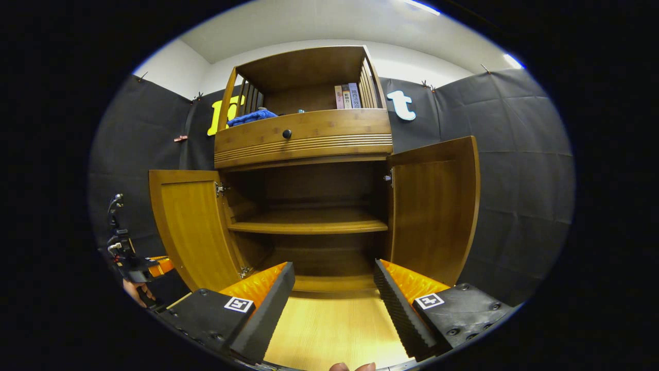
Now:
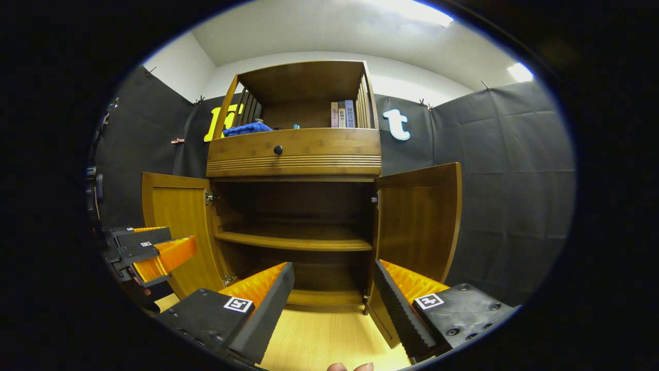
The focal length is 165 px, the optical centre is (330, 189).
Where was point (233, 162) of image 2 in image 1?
[241, 150]
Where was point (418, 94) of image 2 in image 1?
[420, 75]
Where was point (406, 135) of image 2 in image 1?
[412, 115]
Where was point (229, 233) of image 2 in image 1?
[242, 223]
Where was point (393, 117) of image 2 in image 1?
[397, 98]
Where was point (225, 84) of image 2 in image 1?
[223, 78]
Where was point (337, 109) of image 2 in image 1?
[341, 92]
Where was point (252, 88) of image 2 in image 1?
[251, 79]
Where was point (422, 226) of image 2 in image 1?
[440, 202]
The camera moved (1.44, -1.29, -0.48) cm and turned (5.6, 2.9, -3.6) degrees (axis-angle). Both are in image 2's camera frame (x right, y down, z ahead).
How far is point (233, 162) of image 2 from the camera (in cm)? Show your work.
Match in image 1: (241, 150)
Lens distortion: too large to triangulate
Depth by eye ≈ 44.5 cm
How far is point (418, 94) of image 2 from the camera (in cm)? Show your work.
Match in image 1: (420, 75)
Lens distortion: too large to triangulate
Depth by eye ≈ 116.9 cm
